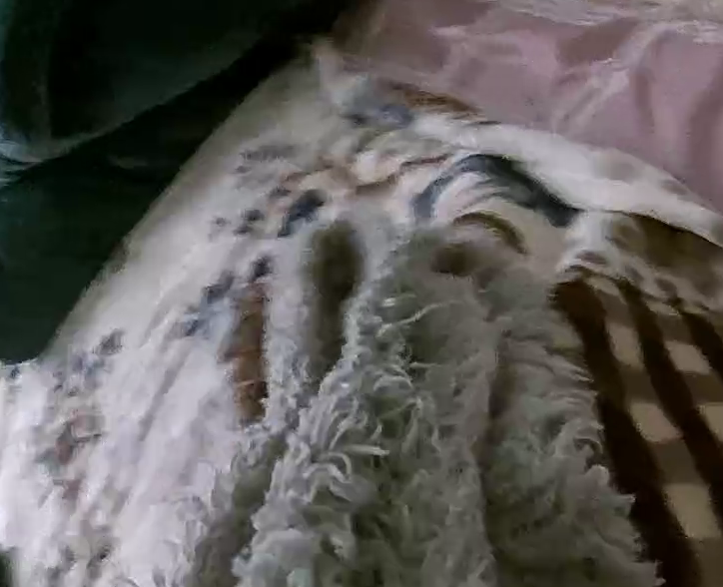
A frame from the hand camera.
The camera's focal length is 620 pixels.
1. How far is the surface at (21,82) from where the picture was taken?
About 55.6 centimeters
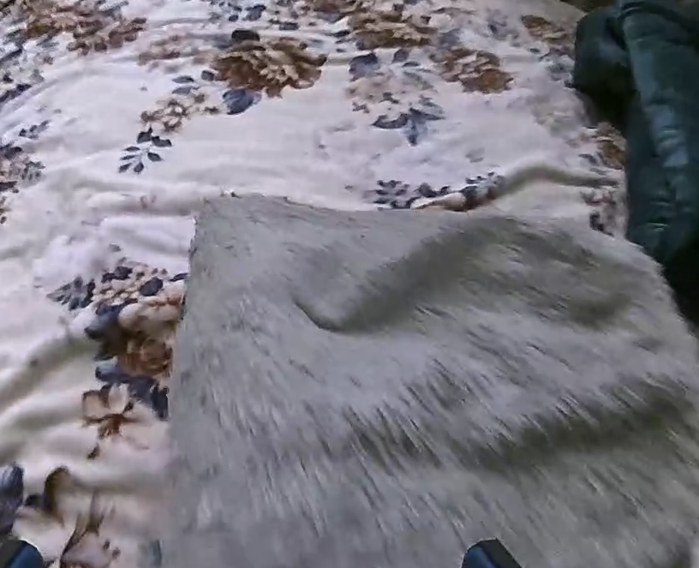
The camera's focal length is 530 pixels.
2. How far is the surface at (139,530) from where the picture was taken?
About 36.3 centimeters
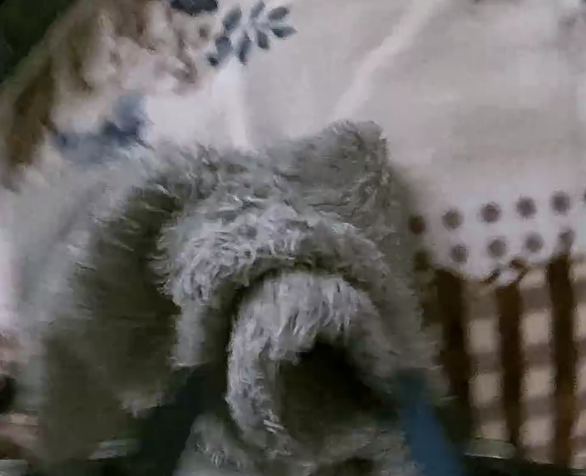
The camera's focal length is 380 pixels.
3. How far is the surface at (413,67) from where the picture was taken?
About 21.5 centimeters
